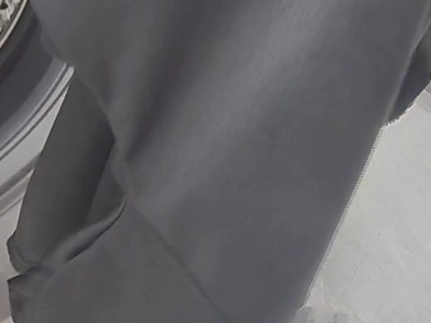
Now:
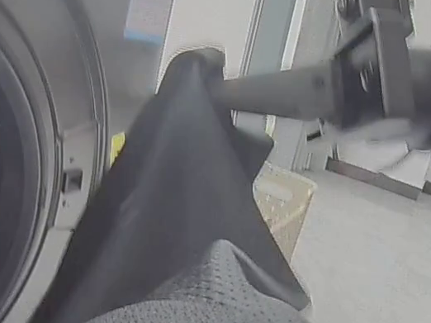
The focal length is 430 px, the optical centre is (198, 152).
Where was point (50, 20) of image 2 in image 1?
out of view
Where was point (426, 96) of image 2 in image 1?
moved
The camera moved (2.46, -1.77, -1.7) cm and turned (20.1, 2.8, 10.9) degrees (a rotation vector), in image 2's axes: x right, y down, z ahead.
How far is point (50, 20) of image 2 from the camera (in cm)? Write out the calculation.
In image 1: out of view, so can't triangulate
Estimated depth ≈ 30.6 cm
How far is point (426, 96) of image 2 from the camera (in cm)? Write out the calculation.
In image 1: it moved, so can't triangulate
Estimated depth ≈ 20.5 cm
